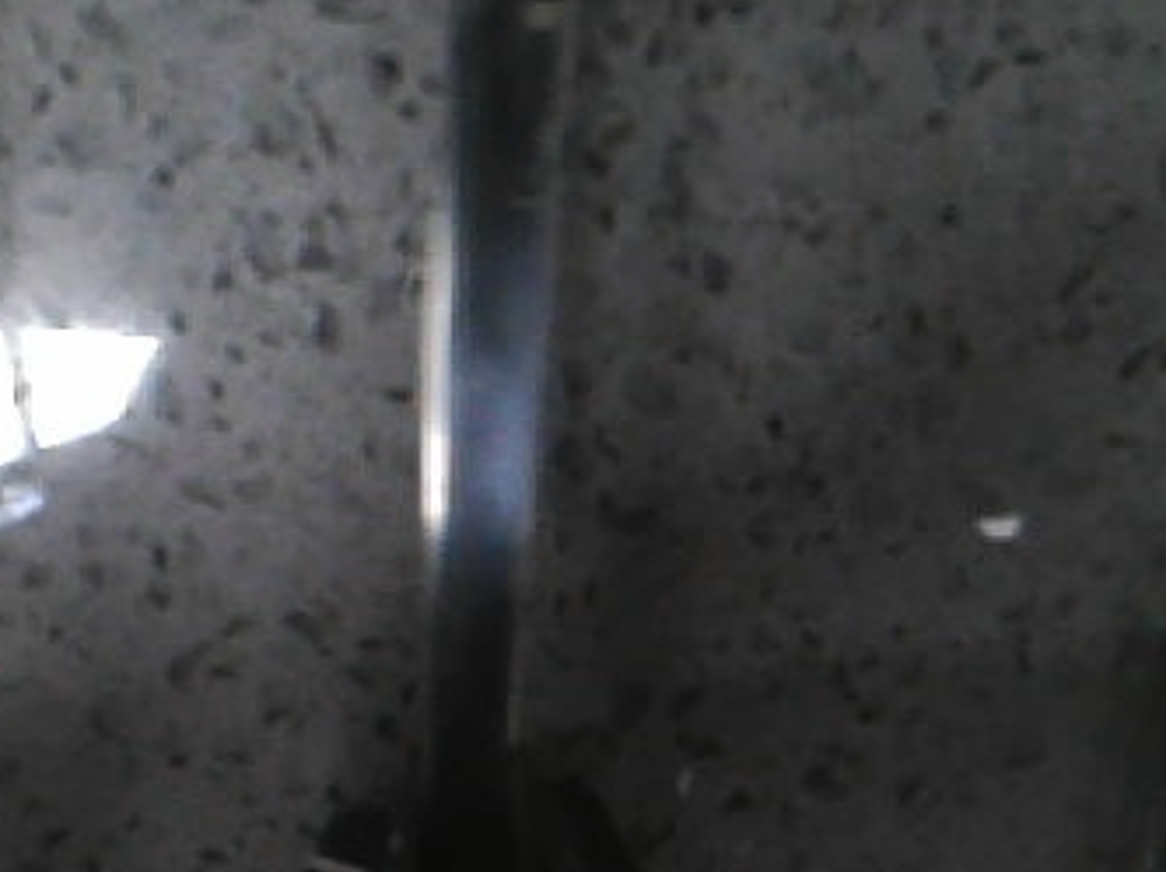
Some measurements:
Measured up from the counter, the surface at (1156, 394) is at zero centimetres.
